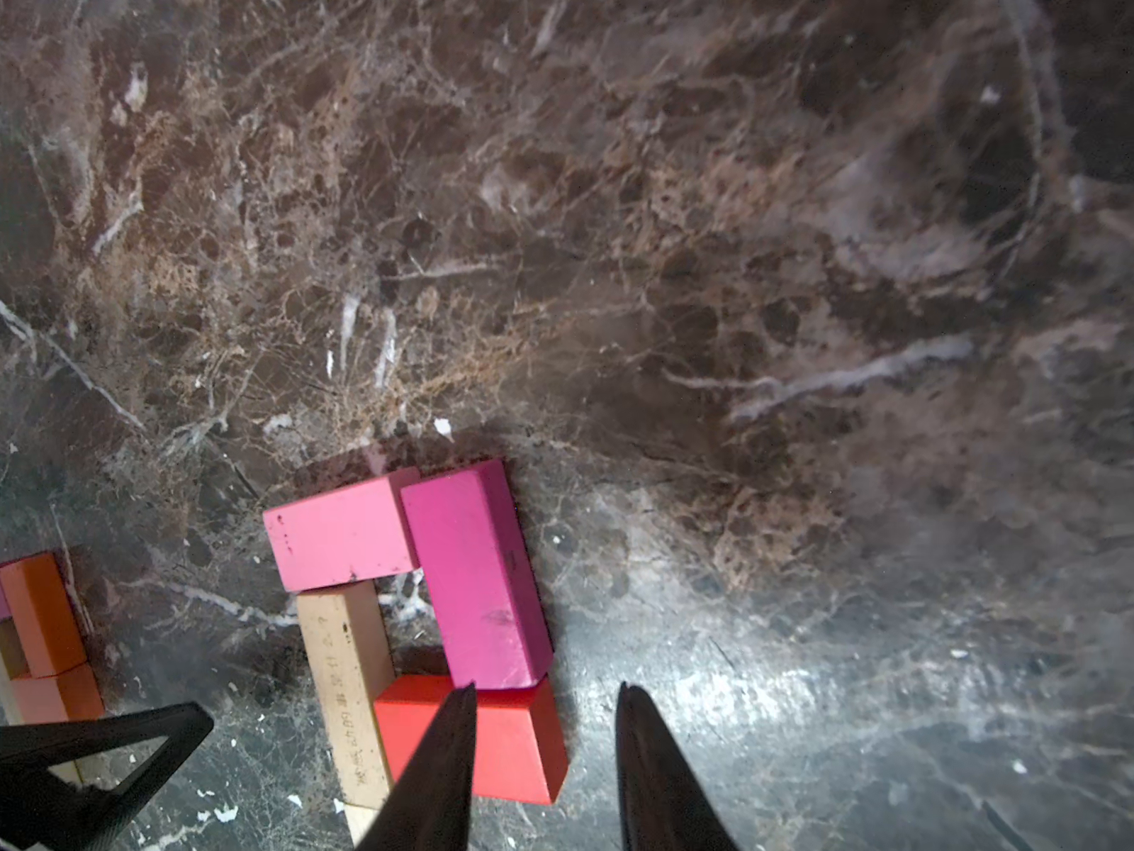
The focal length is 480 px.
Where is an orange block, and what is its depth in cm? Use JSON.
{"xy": [40, 625], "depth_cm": 25.6}
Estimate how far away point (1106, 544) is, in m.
0.093
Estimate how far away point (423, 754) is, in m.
0.074
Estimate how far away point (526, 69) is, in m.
0.124
